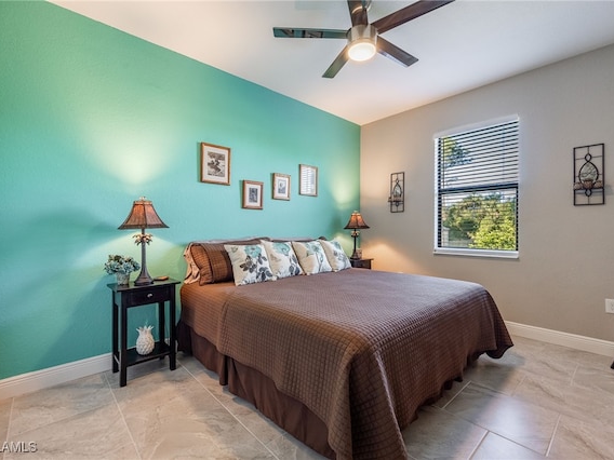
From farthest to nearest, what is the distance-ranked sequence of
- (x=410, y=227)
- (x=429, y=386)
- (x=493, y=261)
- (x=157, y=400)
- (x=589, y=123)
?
(x=410, y=227), (x=493, y=261), (x=589, y=123), (x=157, y=400), (x=429, y=386)

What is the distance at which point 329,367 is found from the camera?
4.38ft

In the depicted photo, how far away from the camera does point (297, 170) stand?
3694mm

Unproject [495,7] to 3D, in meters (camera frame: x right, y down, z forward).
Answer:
(1.34, -1.58, 2.08)

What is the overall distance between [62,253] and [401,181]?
3.67 meters

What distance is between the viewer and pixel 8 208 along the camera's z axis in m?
1.95

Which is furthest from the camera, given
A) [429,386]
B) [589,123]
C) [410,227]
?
[410,227]

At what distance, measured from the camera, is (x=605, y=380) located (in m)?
2.10

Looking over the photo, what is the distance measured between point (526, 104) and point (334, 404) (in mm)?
3359

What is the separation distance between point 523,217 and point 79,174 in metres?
4.01

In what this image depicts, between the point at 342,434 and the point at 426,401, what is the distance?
2.59 ft

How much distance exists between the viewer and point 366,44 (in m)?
1.92

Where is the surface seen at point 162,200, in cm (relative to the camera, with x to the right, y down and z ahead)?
(-127, -26, 260)

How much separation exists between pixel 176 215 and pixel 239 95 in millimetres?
1434

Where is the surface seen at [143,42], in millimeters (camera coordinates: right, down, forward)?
(-1387, -1590, 2494)

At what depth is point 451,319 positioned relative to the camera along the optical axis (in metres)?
1.84

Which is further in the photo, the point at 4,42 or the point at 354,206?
the point at 354,206

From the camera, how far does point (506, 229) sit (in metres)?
3.17

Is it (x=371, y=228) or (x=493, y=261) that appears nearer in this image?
(x=493, y=261)

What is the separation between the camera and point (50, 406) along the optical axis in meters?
1.83

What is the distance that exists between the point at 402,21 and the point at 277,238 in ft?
7.69

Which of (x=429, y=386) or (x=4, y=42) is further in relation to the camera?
(x=4, y=42)

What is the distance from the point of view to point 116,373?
89.7 inches
